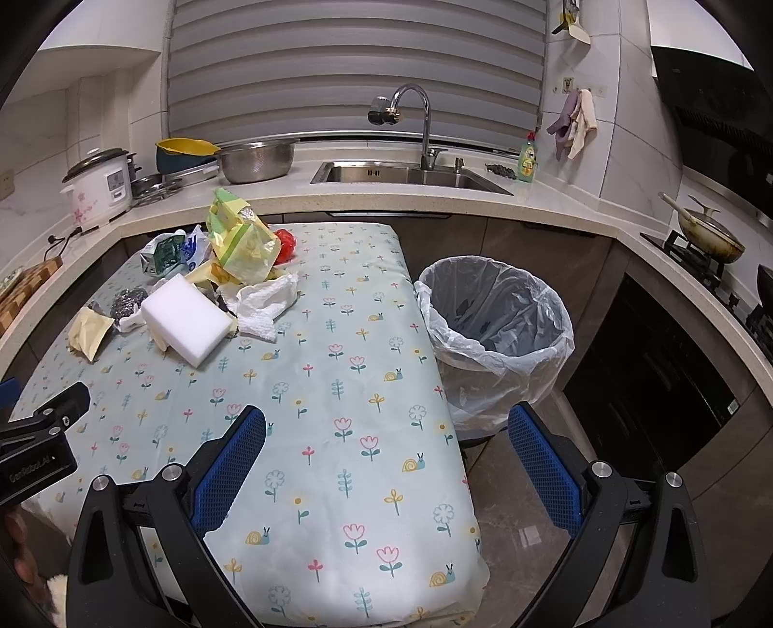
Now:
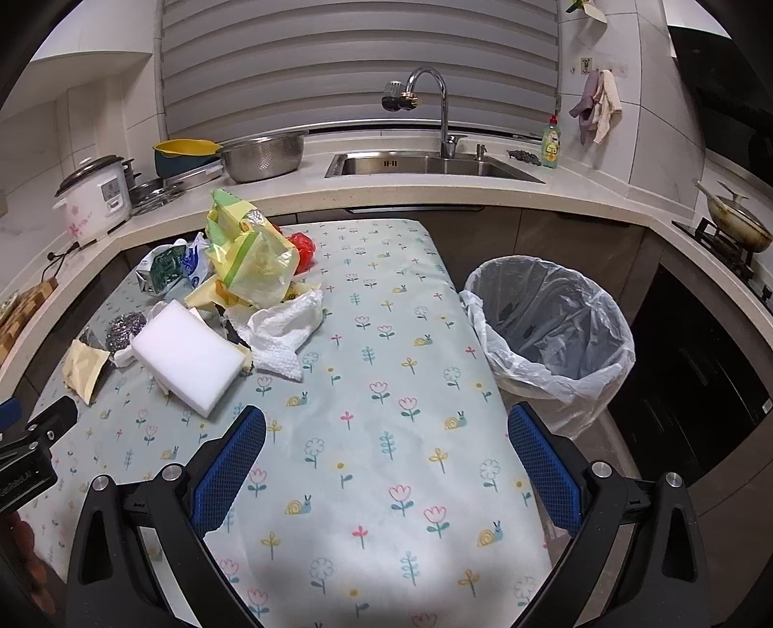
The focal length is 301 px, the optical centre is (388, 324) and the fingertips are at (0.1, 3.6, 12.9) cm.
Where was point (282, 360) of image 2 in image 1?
[261, 324]
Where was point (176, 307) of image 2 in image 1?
[179, 280]
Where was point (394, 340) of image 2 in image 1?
[352, 316]
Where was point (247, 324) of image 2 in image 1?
[236, 296]
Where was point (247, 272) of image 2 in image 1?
[239, 254]
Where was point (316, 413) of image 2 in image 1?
[285, 365]
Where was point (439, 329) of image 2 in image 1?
[391, 309]
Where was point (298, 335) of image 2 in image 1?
[276, 307]
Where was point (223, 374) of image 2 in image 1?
[214, 333]
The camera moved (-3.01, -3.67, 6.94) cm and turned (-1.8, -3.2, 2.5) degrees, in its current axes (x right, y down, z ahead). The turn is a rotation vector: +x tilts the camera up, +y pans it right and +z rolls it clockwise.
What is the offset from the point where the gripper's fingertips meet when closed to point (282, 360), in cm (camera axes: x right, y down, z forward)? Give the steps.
In image 1: (261, 324)
Lens distortion: small
Without the rotation = (261, 324) rotated by (1.8, 3.2, -2.5) degrees = (280, 320)
Disparity in y = 320 - 360 = -40 px
Pixels from centre = 320 - 324 = -4 px
Depth = (focal length * move down - pixels from centre * move ahead) / disparity = (301 * (-3.67) - (-4) * 6.94) / (-40) = (-1104.67 - (-27.76)) / (-40) = -1076.91 / (-40) = 26.9 cm
Right of the camera: about -9.9 cm
Down from the camera: about 3.3 cm
Offset = (right, down, depth) - fingertips = (-9.9, 3.3, 26.9) - (0.1, 3.6, 12.9) = (-10.0, -0.3, 14.0) cm
Is that point where the fingertips would close? no
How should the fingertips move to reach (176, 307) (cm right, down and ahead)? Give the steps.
In image 1: (179, 280)
Lens distortion: too large to triangulate
Depth by eye: about 23.8 cm
Right of the camera: about -20.5 cm
Down from the camera: about -1.6 cm
Offset = (right, down, depth) - fingertips = (-20.5, -1.6, 23.8) - (0.1, 3.6, 12.9) = (-20.6, -5.2, 10.9) cm
Is that point where the fingertips would close? no
